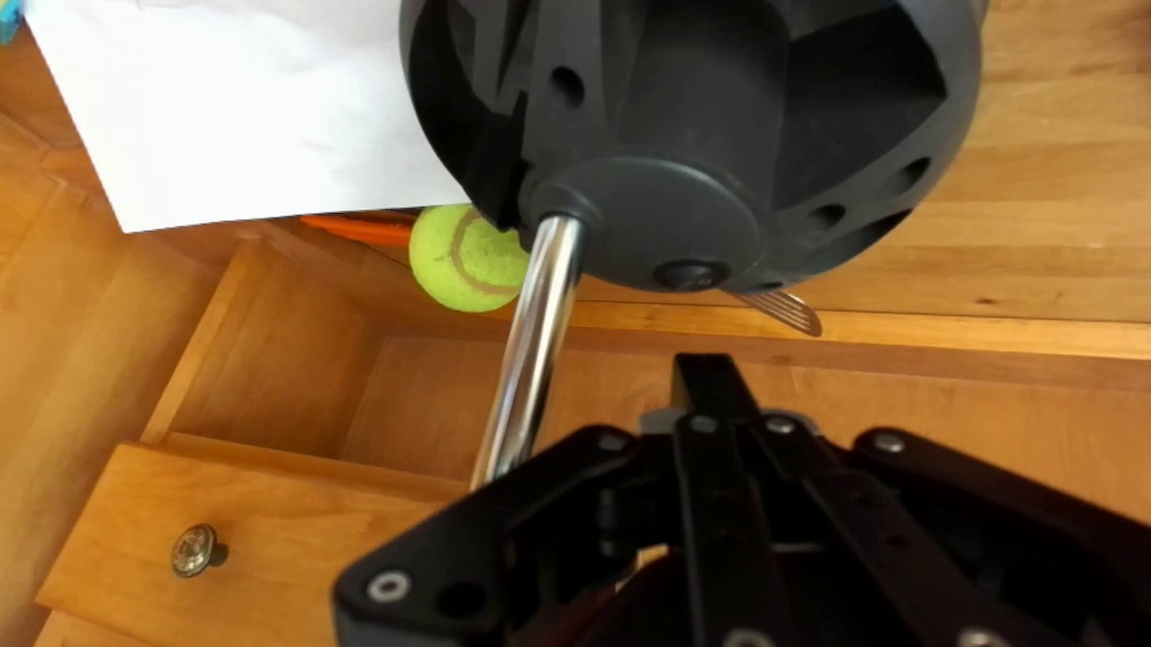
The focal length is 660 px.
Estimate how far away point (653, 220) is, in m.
0.171
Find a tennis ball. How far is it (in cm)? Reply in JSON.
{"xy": [469, 259], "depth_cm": 31.0}
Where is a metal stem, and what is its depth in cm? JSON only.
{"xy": [557, 250], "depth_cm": 17.2}
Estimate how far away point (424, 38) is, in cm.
17.8
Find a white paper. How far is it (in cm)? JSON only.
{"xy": [237, 100], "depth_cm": 29.4}
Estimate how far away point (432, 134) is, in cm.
21.4
